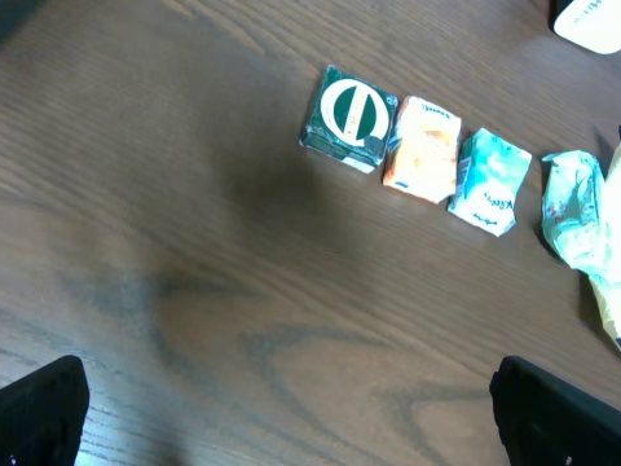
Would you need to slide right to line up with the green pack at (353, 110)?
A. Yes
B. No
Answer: A
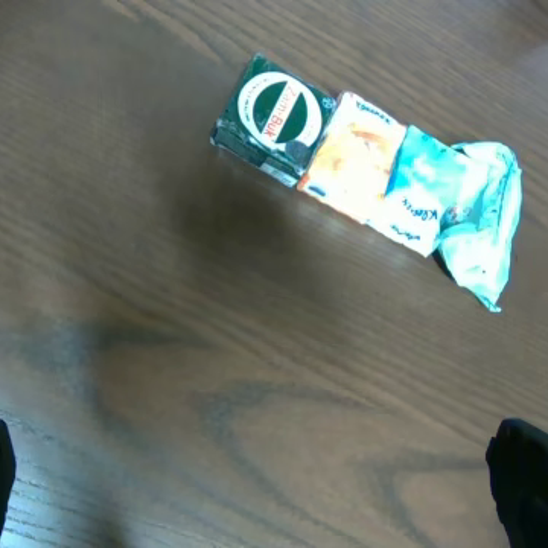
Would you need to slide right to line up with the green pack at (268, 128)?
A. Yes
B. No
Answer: A
